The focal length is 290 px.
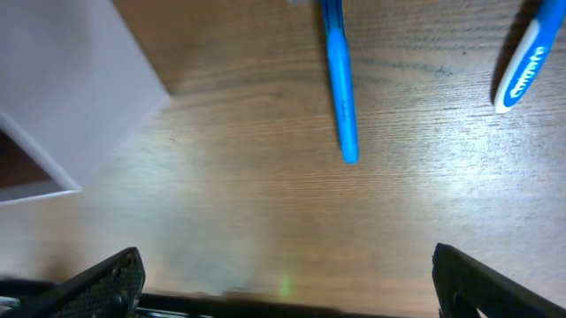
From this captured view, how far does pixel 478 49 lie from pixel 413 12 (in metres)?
0.039

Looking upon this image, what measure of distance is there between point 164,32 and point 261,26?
0.061 meters

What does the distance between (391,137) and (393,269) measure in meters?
0.161

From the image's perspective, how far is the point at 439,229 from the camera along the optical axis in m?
0.234

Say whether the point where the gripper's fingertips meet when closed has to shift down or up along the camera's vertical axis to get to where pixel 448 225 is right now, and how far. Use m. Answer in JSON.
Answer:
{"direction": "down", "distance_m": 0.020}

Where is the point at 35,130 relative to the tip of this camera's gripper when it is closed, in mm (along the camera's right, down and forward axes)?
(-101, -46, 23)

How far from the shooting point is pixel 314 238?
0.276 metres

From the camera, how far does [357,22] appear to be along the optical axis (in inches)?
5.85

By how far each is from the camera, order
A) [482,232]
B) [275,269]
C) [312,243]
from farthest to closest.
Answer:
[275,269]
[312,243]
[482,232]

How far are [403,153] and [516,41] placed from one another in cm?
8.3

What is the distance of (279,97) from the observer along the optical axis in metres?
0.186

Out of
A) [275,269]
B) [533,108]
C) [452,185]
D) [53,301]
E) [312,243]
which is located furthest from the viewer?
[275,269]

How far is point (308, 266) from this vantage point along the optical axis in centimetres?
31.0

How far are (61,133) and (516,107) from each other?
234 mm

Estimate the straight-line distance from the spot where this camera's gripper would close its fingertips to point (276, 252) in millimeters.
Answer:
219

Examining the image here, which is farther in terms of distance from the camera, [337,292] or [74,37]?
[337,292]

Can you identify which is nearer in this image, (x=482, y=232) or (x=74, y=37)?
(x=74, y=37)

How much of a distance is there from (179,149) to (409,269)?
0.242m

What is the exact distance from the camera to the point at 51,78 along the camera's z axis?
0.409 feet

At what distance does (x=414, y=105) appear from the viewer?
0.171 meters

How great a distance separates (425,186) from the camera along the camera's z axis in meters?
0.209

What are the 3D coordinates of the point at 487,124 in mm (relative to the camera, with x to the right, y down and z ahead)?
(124, -20, 170)

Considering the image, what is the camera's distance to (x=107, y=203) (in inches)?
12.23

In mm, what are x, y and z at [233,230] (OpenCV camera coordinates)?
(-49, 74, 295)

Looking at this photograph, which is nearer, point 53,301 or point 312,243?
point 53,301

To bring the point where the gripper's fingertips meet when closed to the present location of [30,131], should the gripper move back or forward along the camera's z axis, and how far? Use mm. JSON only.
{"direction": "forward", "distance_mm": 21}

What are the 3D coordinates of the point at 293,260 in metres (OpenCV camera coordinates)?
(0.014, 0.110, 0.308)
